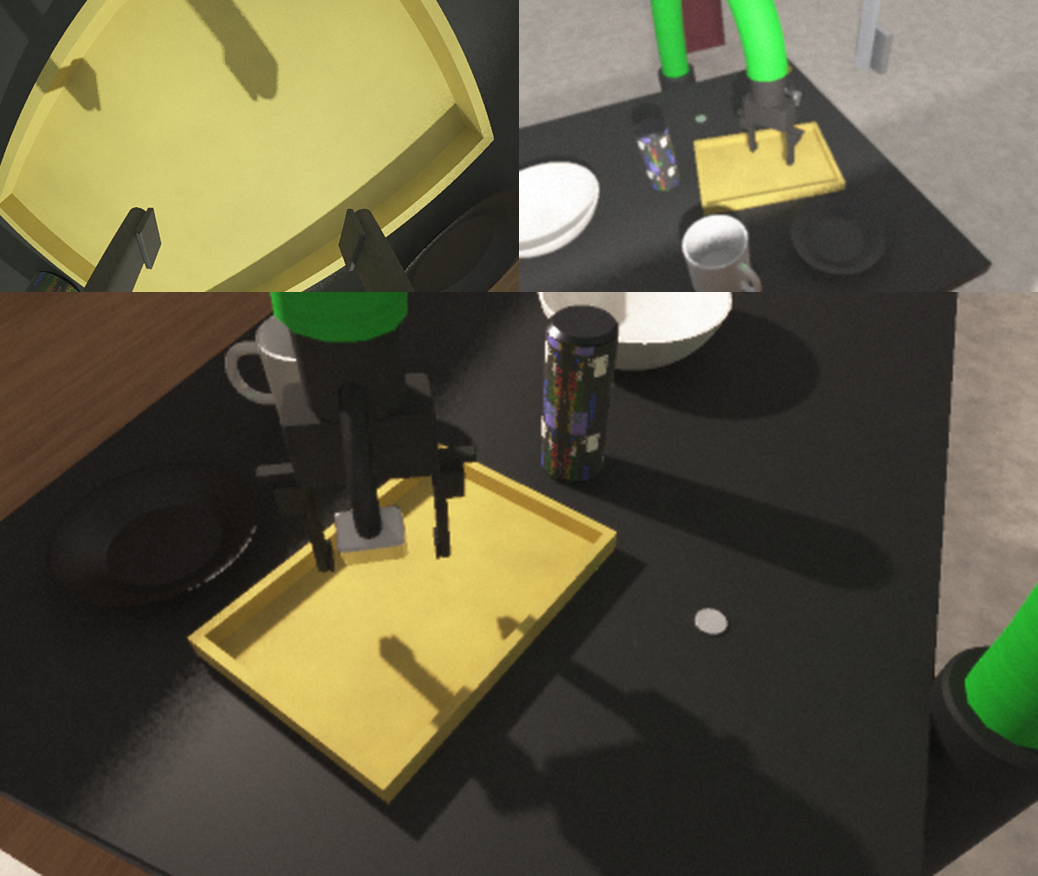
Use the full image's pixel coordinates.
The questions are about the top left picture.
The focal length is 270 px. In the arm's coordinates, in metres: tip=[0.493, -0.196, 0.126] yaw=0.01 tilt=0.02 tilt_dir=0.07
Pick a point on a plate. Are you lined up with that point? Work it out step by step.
Plate: pixel (467, 257)
Going straight down, the gripper lands at: (248, 176)
Offset right in the picture ≈ 0.183 m
Offset up in the picture ≈ -0.082 m
Picture right, in the arm's axes = (cos(yaw), sin(yaw)) = (cos(0.01), sin(0.01)) = (1.000, 0.010)
Picture up, in the arm's axes = (-sin(yaw), cos(yaw)) = (-0.010, 1.000)
Move = offset right × picture right + offset up × picture up = 0.183 × (1.000, 0.010) + (-0.082) × (-0.010, 1.000) = (0.184, -0.080) m
Target = tip + move = (0.493, -0.196) + (0.184, -0.080) = (0.677, -0.276) m
Length of the move = √(0.184² + (-0.080)²) = 0.201 m
Lined up (within 0.02 m)? 0.201 ≥ 0.02, so no
